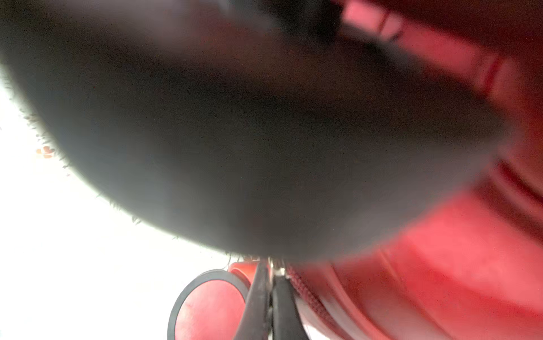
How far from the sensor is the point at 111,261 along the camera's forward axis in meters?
0.16

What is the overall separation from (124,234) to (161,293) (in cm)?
6.1

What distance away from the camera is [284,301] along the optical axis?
7.0 centimetres

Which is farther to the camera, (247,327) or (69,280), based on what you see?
(69,280)

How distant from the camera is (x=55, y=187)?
0.18 m

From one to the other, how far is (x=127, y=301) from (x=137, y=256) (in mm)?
31

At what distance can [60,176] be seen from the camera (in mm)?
186

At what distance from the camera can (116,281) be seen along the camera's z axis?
15.8 centimetres

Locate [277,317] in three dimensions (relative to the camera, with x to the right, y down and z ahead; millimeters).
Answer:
(3, 47, 64)

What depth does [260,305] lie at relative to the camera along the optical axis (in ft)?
0.22

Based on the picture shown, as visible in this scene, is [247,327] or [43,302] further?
[43,302]

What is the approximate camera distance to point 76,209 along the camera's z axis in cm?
17.5

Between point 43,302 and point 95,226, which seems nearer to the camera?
point 43,302

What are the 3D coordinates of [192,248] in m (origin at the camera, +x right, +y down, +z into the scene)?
(-0.075, 0.075, 0.186)

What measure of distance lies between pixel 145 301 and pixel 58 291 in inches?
2.46

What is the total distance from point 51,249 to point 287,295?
0.674ft

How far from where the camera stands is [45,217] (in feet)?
0.55

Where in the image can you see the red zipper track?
[307,292]
